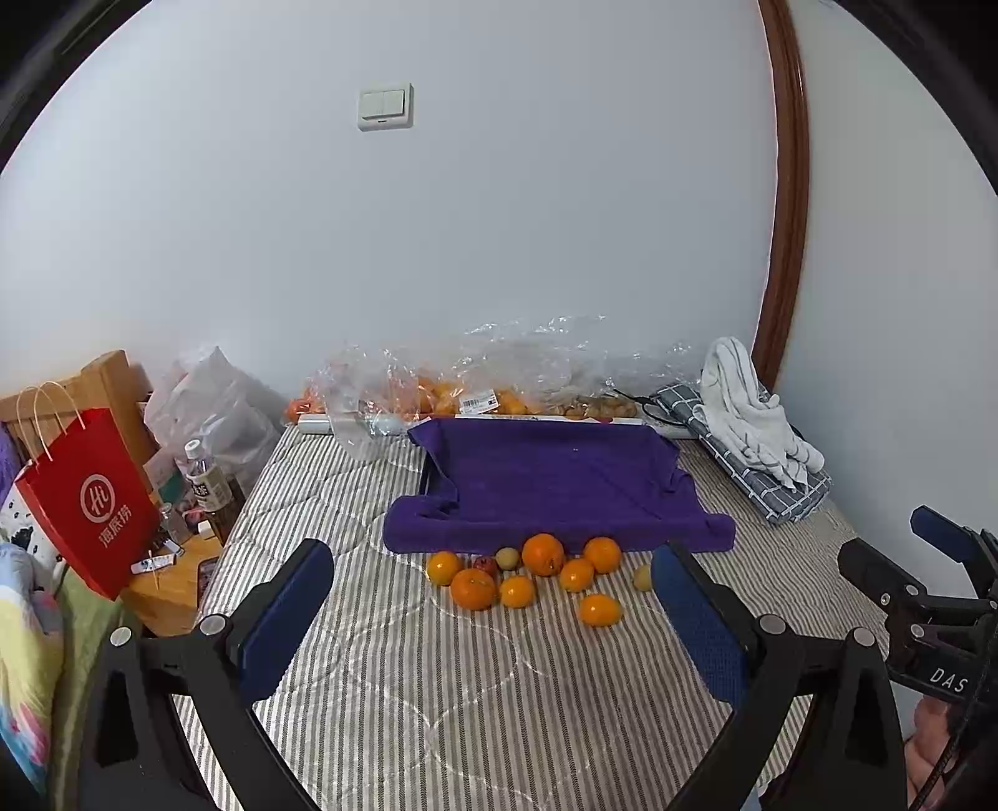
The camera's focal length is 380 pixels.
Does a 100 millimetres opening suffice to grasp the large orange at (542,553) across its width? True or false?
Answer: True
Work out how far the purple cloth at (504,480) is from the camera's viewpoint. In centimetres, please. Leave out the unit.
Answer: 48.1
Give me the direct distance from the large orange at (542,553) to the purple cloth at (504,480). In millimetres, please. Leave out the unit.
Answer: 148
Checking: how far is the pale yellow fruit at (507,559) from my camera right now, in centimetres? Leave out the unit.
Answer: 36.0
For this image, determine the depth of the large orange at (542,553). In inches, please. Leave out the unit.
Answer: 13.7
